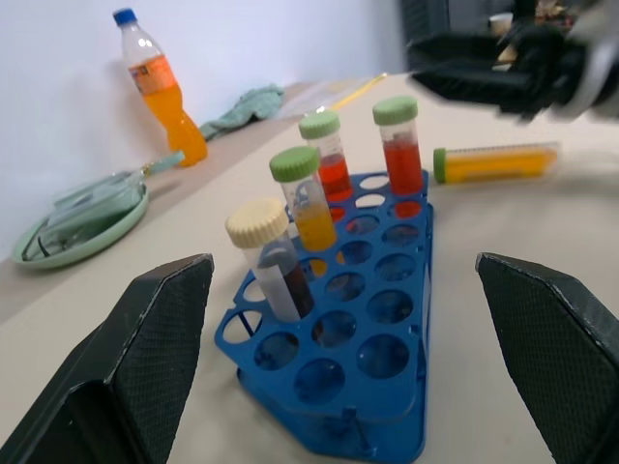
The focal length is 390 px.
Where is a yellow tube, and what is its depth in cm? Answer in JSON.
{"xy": [496, 161], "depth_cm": 38.1}
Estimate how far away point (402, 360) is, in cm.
19.8
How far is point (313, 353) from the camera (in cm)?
20.6
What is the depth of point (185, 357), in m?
0.080
